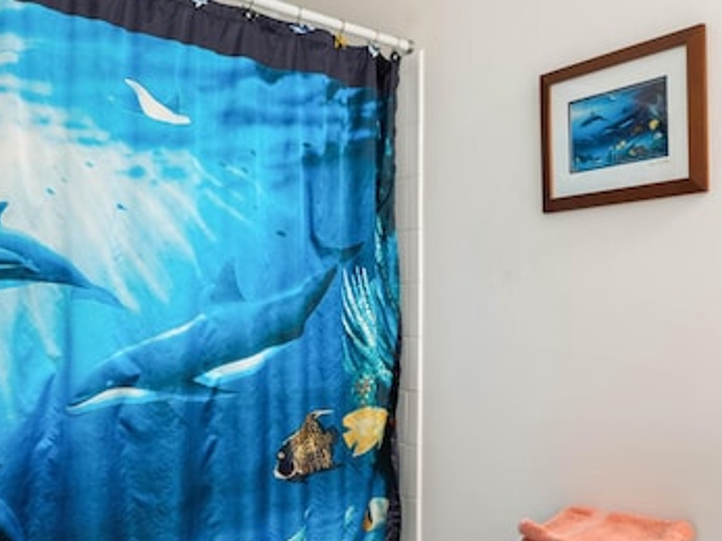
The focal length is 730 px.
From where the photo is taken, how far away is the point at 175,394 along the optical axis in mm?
1668

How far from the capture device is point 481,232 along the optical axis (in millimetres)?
1867

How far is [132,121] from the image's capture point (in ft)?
5.48

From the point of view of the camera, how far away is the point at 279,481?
1798 mm

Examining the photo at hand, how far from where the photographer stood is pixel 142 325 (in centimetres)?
164

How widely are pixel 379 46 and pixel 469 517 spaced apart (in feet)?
4.29

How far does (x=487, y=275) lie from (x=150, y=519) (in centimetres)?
98

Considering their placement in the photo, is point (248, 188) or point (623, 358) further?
point (248, 188)

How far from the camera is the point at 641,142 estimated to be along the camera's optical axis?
1506 millimetres

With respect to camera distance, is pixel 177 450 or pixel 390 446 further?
pixel 390 446

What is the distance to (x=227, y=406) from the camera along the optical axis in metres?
1.73

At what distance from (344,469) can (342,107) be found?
3.15 ft

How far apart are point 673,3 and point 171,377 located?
4.33 feet

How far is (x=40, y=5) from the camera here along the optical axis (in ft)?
5.21

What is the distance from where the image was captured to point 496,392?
180 cm

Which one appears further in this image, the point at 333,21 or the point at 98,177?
the point at 333,21

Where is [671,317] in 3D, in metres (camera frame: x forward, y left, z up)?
(1.44, -0.63, -0.10)

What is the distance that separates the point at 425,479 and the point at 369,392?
30cm

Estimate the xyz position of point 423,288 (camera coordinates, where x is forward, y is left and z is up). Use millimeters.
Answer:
(2033, -176, -52)

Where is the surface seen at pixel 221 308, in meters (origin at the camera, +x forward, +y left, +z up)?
(1.75, 0.33, -0.09)

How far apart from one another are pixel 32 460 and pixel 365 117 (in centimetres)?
118
